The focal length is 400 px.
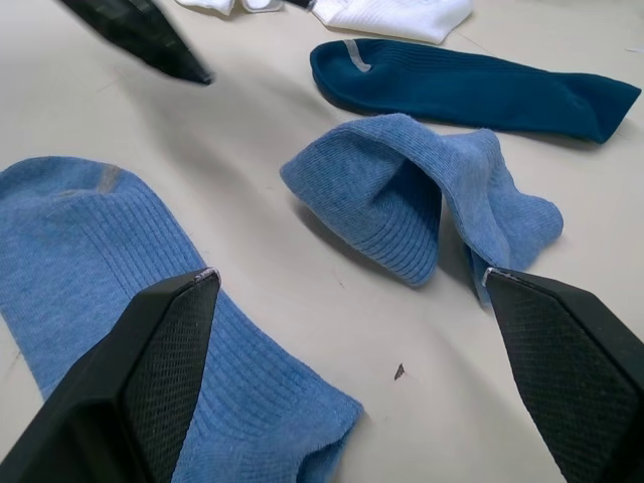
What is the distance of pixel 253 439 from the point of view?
5.38 inches

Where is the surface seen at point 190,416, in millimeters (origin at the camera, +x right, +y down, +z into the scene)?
(-28, 36, 82)

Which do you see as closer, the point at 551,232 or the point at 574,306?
the point at 574,306

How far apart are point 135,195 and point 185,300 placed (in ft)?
0.459

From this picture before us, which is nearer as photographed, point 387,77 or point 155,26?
point 155,26

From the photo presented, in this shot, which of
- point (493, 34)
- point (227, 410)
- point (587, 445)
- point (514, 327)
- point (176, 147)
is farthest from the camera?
point (493, 34)

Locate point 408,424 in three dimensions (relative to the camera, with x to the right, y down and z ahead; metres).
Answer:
(0.031, 0.068, 0.149)

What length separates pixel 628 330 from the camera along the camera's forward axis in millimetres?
66

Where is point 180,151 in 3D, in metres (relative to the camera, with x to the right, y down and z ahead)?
(-0.083, -0.053, 0.227)

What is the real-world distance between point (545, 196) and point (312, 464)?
188 millimetres

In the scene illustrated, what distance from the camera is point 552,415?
0.075m

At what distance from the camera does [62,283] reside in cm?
16.8

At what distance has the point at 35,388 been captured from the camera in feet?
0.488

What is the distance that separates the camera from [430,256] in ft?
0.563

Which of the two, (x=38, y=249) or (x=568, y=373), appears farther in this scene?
(x=38, y=249)

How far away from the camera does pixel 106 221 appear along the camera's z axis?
186mm

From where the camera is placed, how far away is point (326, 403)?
0.475 feet

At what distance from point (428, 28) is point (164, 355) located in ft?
1.089

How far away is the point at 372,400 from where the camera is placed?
0.153 metres

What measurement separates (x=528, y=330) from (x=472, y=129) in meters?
0.207

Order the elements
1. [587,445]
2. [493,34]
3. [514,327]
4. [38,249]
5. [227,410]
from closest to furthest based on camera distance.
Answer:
[587,445], [514,327], [227,410], [38,249], [493,34]

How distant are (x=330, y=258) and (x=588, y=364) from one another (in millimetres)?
133

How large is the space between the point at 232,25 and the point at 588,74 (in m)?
0.261
